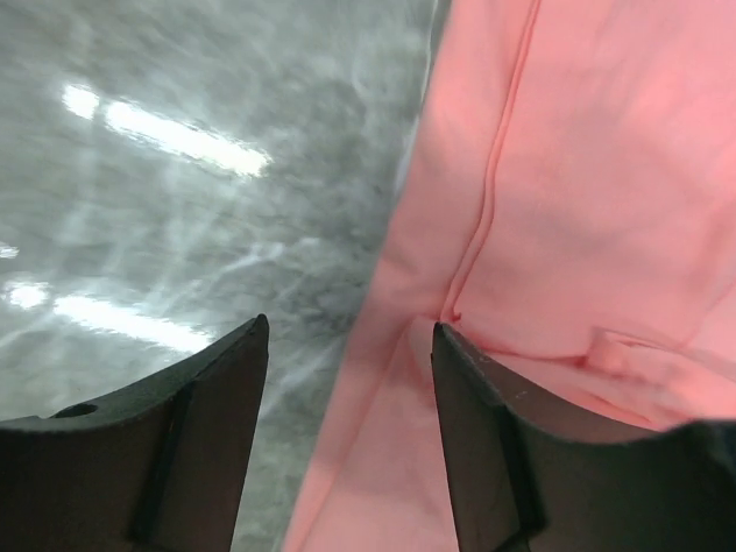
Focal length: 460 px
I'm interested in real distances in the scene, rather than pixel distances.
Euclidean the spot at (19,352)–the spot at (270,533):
13.8cm
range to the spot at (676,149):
20.8cm
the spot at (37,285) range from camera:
18.1cm
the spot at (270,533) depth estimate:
21.7cm
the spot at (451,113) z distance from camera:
19.2cm
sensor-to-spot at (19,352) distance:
18.5cm
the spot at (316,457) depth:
21.1cm
